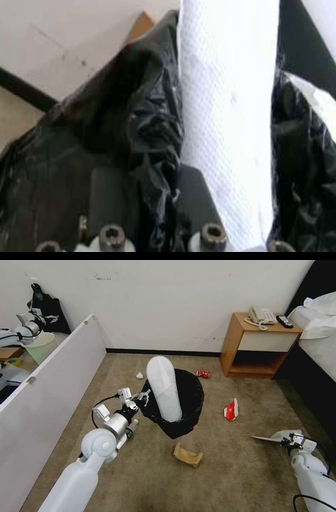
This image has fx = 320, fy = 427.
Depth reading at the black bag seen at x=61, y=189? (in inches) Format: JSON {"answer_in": 4.4}
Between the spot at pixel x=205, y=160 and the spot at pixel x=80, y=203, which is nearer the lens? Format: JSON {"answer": "spot at pixel x=80, y=203"}
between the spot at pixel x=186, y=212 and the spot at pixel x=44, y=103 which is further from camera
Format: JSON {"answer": "spot at pixel x=44, y=103"}
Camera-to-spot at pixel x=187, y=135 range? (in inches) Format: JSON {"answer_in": 5.1}
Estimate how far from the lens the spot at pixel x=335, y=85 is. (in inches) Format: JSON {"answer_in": 66.4}
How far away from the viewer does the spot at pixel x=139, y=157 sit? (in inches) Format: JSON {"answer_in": 4.2}
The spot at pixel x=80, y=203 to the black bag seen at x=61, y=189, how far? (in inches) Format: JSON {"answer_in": 0.4}
